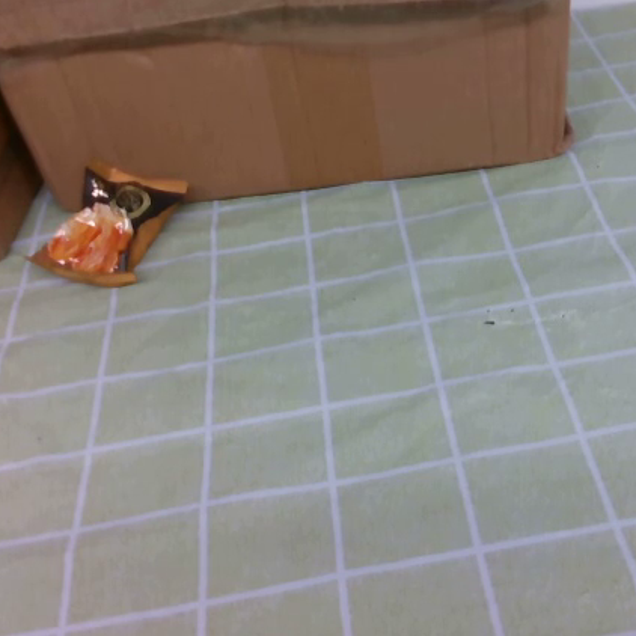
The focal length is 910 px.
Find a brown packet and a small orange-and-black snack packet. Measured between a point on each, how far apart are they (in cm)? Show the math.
Brown packet: at (145, 202), depth ≈ 46.0 cm
Small orange-and-black snack packet: at (98, 247), depth ≈ 44.9 cm
Difference across the image ≈ 3.1 cm
Depth difference = 46.0 − 44.9 = 1.1 cm
Straight-line distance = √(difference across the image² + depth difference²) = √(3.1² + 1.1²) = 3.3 cm
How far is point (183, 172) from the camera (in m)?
0.481
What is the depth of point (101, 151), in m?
0.469
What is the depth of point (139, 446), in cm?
36.9
